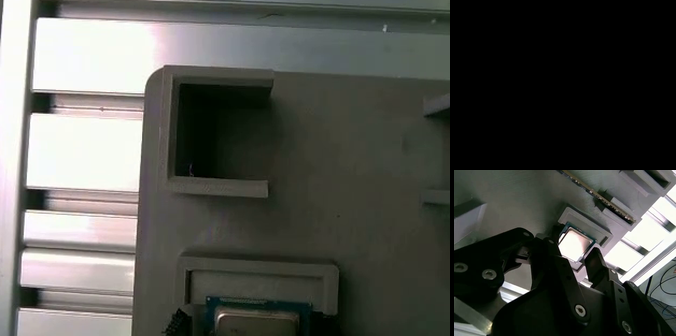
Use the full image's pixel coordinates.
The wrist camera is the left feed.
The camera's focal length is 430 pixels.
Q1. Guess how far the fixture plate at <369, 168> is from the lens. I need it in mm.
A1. 162 mm

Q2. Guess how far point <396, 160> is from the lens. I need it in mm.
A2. 162 mm

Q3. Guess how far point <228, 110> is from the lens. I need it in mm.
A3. 165 mm

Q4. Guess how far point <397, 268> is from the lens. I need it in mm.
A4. 161 mm

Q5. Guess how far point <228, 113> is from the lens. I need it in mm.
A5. 165 mm

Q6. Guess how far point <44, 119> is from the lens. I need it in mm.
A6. 175 mm

